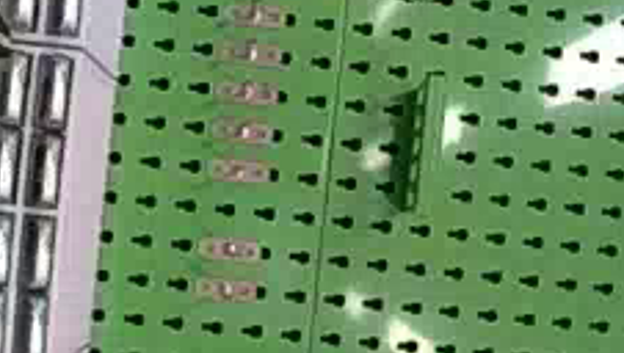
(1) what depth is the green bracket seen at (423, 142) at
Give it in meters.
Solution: ~0.707m
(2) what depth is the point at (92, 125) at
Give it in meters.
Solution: ~0.661m
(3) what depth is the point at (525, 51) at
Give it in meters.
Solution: ~0.804m
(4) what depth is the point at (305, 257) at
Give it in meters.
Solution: ~0.771m
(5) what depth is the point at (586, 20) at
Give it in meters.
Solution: ~0.816m
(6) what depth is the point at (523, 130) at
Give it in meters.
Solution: ~0.797m
